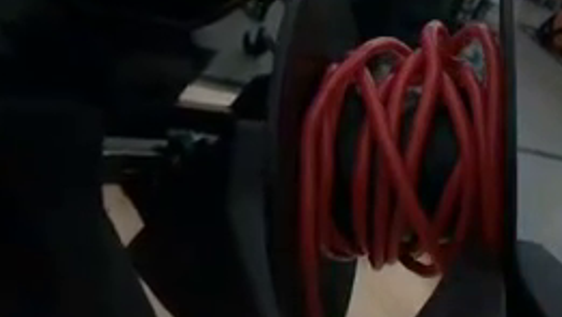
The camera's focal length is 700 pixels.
**Question:** Need the farther of point (560,246) and point (192,292) from the camera.
**Answer:** Point (560,246) sits farther back.

**Question:** How far away does point (444,61) sit from the point where this was shot?
**Answer:** Around 4.7 inches.

**Question:** Please tell me the depth of point (136,67) as seen from the camera.
**Answer:** I'd say 7.7 inches.

**Question:** Judging by depth only, is point (52,296) nearer to the viewer than point (560,117)?
**Answer:** Yep.

**Question:** Point (121,130) — depth?
**Answer:** Roughly 7.9 inches from the viewpoint.

**Question:** What is the Euclidean distance between point (192,292) and point (121,130)?
**Answer:** Somewhere around 1.9 inches.

